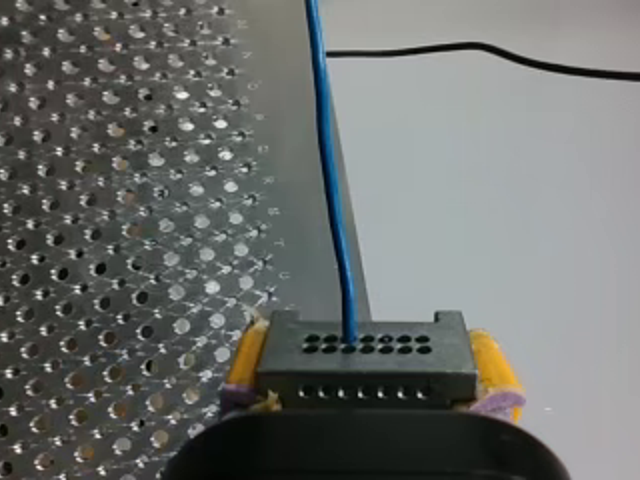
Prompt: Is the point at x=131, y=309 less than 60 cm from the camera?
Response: yes

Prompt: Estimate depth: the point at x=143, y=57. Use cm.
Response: 37.8

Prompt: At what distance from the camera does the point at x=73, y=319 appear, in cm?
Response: 34.7

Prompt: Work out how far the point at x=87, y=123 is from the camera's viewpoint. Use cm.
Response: 36.5

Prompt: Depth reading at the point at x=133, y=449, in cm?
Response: 34.1

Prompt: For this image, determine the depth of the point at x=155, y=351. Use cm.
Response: 35.1

